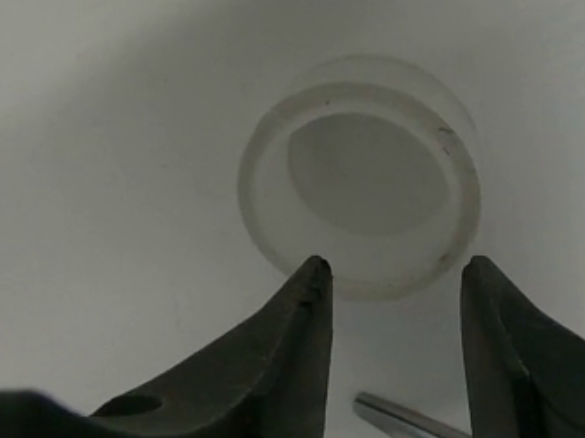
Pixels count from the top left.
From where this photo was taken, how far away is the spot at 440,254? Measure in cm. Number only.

16.4

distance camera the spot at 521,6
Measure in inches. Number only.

5.2

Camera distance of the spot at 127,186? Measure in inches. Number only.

7.0

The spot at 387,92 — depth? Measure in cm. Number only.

14.9

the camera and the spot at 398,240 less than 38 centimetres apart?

Yes.

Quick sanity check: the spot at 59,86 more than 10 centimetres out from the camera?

Yes.

